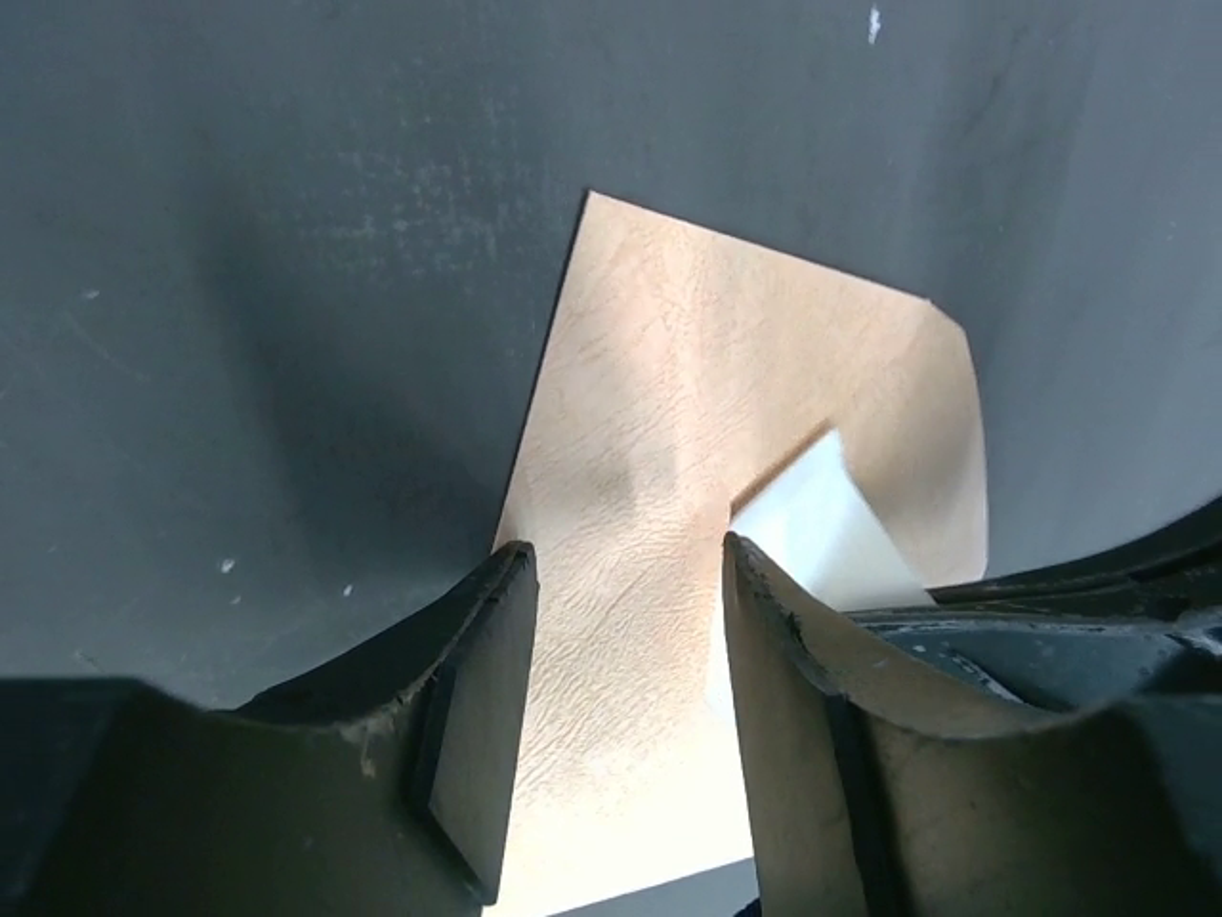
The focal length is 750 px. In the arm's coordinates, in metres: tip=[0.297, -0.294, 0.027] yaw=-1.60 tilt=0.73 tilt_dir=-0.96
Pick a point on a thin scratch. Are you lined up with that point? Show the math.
Thin scratch: at (79, 329)
Going straight down, the gripper lands at: (590, 528)
Gap right in the picture ≈ -0.076 m
Gap up in the picture ≈ 0.058 m
Picture right, in the arm's axes = (cos(yaw), sin(yaw)) = (cos(-1.60), sin(-1.60)) = (-0.029, -1.000)
Picture up, in the arm's axes = (-sin(yaw), cos(yaw)) = (1.000, -0.029)
Move = gap right × picture right + gap up × picture up = -0.076 × (-0.029, -1.000) + 0.058 × (1.000, -0.029) = (0.060, 0.074) m
New position = tip + move = (0.297, -0.294) + (0.060, 0.074) = (0.357, -0.220) m
Distance to move = √(0.060² + 0.074²) = 0.095 m
Lined up (within 0.02 m)? 0.095 ≥ 0.02, so no
